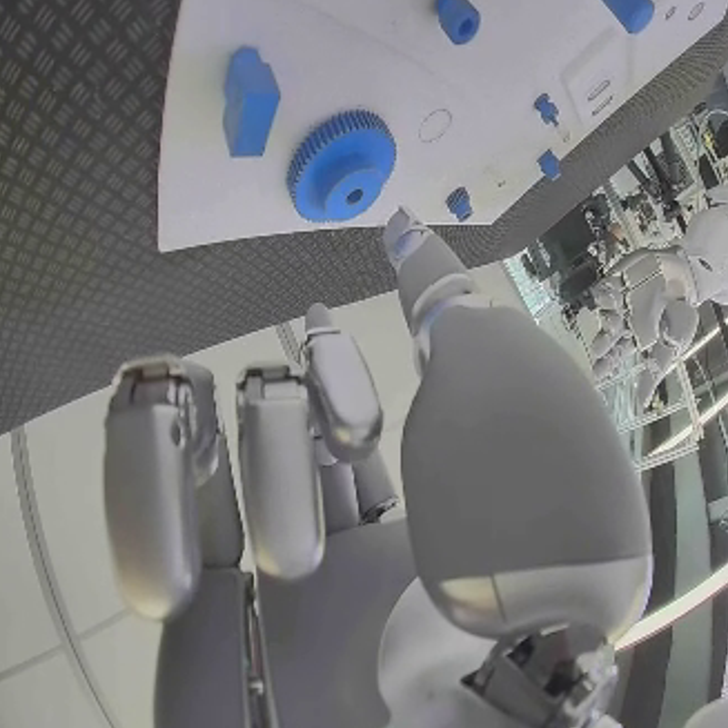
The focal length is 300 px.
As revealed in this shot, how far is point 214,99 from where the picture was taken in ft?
0.303

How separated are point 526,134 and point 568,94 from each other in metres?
0.050

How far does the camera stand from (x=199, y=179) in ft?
0.397

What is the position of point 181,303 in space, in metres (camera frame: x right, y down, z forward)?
(-0.144, -0.035, 0.213)

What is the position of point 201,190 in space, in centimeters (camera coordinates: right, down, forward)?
(-8.2, -6.6, 12.8)

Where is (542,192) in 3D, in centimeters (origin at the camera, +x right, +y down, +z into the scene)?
(27.1, -21.4, 38.0)

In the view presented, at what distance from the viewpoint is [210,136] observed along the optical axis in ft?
0.347

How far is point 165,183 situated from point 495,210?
0.374m

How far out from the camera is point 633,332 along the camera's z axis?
238 millimetres

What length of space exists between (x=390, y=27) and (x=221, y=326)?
246mm

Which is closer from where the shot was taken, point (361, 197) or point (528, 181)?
point (361, 197)

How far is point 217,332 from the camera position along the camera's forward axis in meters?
0.278

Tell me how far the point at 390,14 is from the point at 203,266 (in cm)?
16.9

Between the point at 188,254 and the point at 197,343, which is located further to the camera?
the point at 197,343

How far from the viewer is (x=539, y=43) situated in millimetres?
119

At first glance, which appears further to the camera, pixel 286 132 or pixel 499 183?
pixel 499 183

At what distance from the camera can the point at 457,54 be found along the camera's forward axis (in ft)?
0.379

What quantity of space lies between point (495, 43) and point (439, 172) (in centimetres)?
10.4

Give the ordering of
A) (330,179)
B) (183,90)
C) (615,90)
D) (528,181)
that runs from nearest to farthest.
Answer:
(183,90), (330,179), (615,90), (528,181)

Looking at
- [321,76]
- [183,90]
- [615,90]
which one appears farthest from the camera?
[615,90]

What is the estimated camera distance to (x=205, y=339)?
27.9 centimetres

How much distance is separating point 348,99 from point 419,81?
0.040m

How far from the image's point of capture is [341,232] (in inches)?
9.45
